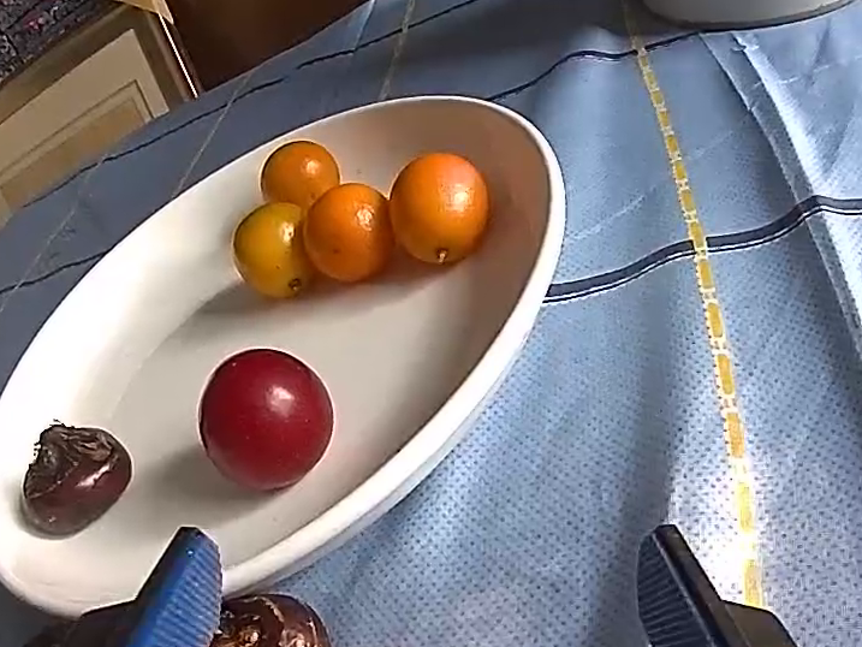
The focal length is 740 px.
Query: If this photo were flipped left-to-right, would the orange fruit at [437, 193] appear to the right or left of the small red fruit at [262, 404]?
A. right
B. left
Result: B.
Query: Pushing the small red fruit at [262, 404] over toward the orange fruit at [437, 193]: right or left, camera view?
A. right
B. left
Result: A.
